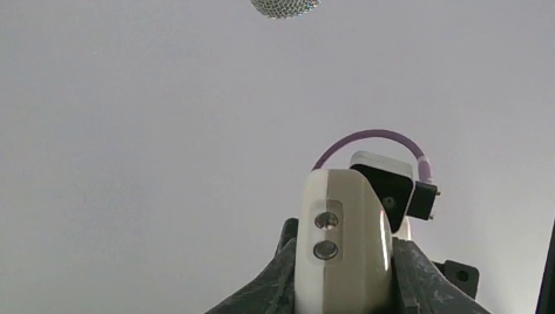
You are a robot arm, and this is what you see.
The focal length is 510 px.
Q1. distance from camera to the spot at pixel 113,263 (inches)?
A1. 30.2 inches

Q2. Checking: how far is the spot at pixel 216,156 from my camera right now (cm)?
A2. 75.6 centimetres

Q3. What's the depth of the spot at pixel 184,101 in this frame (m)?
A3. 0.733 metres

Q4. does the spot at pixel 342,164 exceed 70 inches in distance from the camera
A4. No

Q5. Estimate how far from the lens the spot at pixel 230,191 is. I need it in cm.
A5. 77.0 centimetres

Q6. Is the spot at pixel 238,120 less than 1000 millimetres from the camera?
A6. Yes

